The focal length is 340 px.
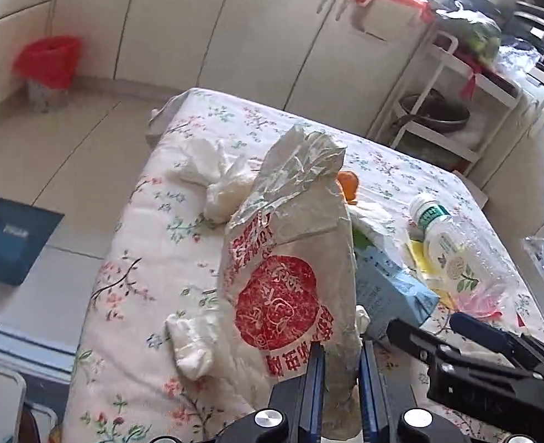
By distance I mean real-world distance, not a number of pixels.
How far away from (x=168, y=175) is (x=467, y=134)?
1.182m

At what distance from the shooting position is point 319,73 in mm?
1221

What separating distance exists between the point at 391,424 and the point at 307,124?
47.8 cm

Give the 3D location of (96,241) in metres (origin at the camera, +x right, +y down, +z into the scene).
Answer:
(-0.428, 0.034, 0.749)

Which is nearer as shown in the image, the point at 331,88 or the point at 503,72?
the point at 503,72

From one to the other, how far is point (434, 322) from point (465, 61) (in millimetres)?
1002

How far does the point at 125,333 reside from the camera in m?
0.187

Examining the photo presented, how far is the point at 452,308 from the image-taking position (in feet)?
0.975

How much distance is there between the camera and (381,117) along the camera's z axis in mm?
1313

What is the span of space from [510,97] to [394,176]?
899 millimetres

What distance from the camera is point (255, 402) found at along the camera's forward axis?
131mm

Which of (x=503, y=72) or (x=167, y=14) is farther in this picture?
(x=167, y=14)

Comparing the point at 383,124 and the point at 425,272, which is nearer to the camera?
the point at 425,272

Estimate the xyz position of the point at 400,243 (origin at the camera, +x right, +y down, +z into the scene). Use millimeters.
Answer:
(140, 23, 354)

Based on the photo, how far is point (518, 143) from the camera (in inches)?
37.59

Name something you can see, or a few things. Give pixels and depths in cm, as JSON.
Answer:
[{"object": "printed plastic bag", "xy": [294, 260], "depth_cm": 11.8}]

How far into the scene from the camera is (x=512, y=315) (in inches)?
12.58

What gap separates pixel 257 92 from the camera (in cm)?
129.4
